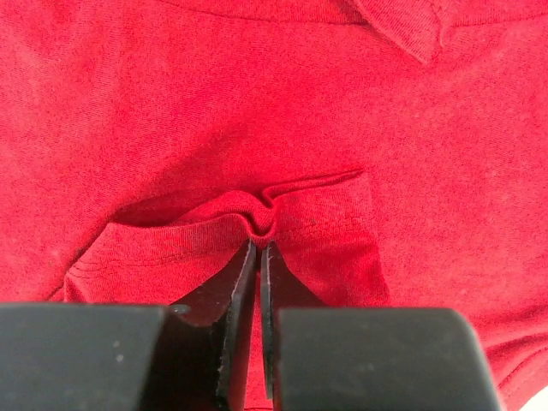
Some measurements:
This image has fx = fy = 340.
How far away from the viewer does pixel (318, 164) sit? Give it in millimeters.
137 mm.
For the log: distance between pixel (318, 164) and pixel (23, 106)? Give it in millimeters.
119 mm.
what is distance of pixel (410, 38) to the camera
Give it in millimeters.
115 mm.
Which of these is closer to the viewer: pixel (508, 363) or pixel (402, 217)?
Pixel (402, 217).
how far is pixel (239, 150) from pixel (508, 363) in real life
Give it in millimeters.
171 mm.
